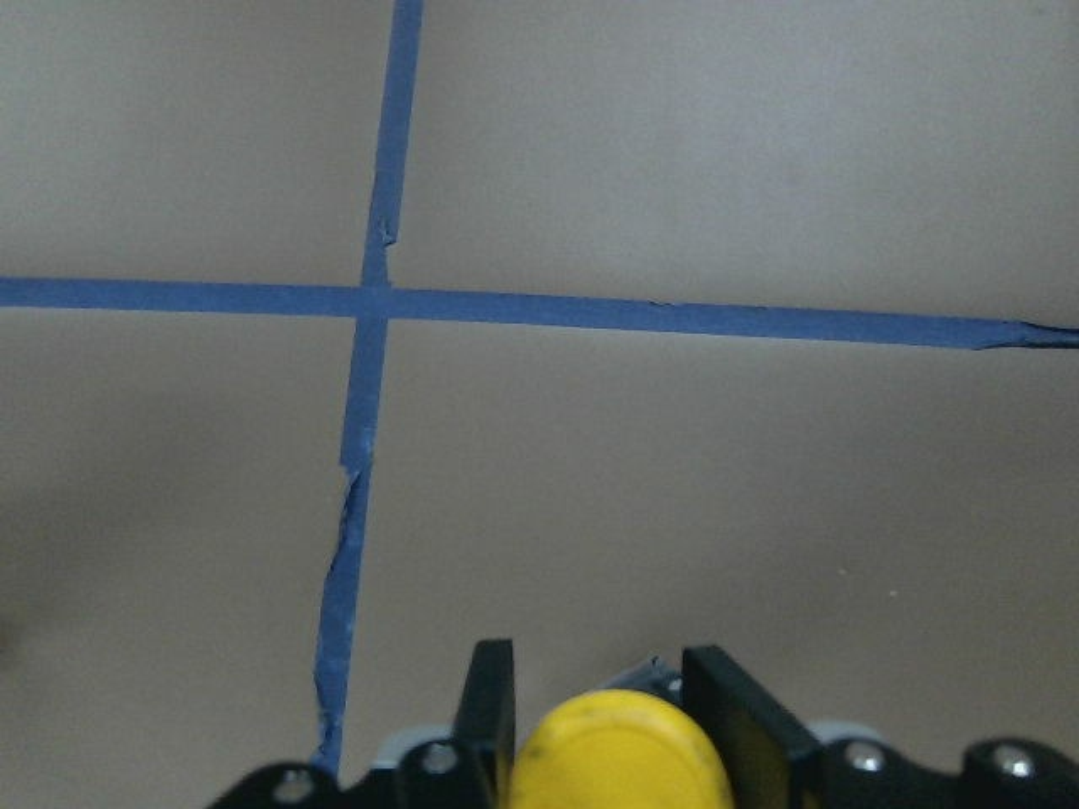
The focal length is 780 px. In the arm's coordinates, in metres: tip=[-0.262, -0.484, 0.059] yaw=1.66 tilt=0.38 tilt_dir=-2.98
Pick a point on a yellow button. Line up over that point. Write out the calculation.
Yellow button: at (609, 749)
Where the gripper would land: (600, 686)
Error right in the image ≈ 0.000 m
Error up in the image ≈ -0.007 m
Image right, in the arm's axes = (cos(yaw), sin(yaw)) = (cos(1.66), sin(1.66)) = (-0.089, 0.996)
Image up, in the arm's axes = (-sin(yaw), cos(yaw)) = (-0.996, -0.089)
Move = error right × image right + error up × image up = 0.000 × (-0.089, 0.996) + (-0.007) × (-0.996, -0.089) = (0.007, 0.001) m
Target = tip + move = (-0.262, -0.484) + (0.007, 0.001) = (-0.255, -0.483) m
Distance to move = √(0.007² + 0.001²) = 0.007 m
Lined up before the move (within 0.02 m)? 0.007 < 0.02, so yes
